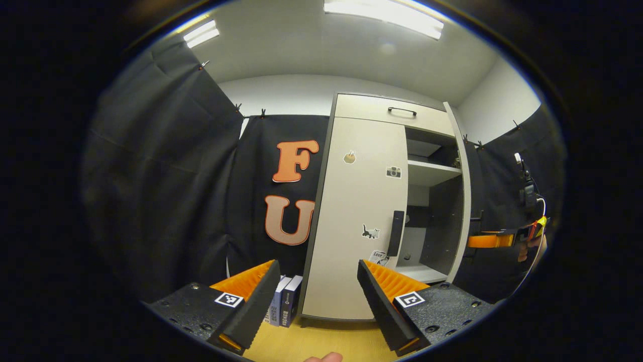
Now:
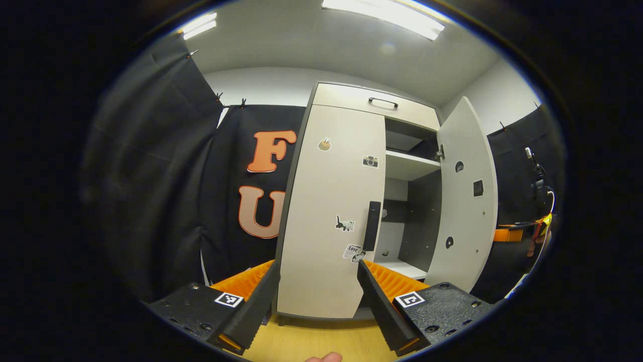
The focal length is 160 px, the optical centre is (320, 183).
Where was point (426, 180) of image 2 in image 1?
[447, 185]
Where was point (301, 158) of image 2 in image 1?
[328, 170]
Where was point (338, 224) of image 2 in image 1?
[365, 232]
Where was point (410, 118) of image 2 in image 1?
[428, 126]
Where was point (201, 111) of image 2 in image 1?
[221, 123]
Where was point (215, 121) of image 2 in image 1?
[236, 132]
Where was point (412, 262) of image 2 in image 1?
[432, 265]
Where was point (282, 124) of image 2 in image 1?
[304, 134]
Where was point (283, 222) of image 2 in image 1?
[312, 231]
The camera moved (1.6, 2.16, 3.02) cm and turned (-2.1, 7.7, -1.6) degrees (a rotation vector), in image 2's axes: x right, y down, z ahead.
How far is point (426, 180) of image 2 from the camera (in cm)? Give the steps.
Match in image 1: (447, 185)
Lens distortion: too large to triangulate
Depth ~ 59.3 cm
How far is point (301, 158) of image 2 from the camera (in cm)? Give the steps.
Match in image 1: (328, 170)
Lens distortion: small
Without the rotation = (328, 170) rotated by (2.1, -7.7, 1.6) degrees = (307, 164)
Shift in x = 307 - 301 = 6 px, too small to triangulate
Depth ~ 47.3 cm
